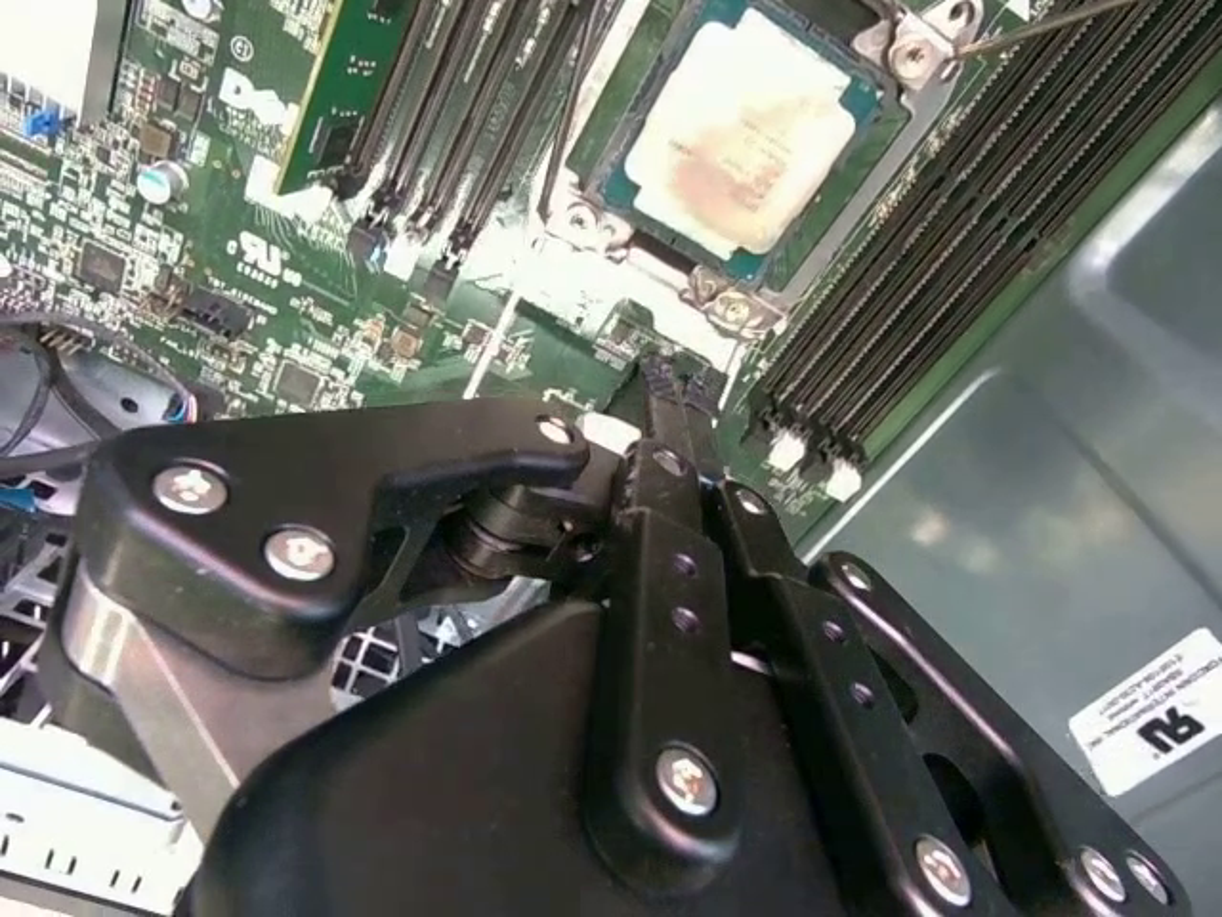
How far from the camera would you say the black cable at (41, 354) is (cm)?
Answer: about 21.1 cm
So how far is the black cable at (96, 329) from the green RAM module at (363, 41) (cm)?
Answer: about 12.5 cm
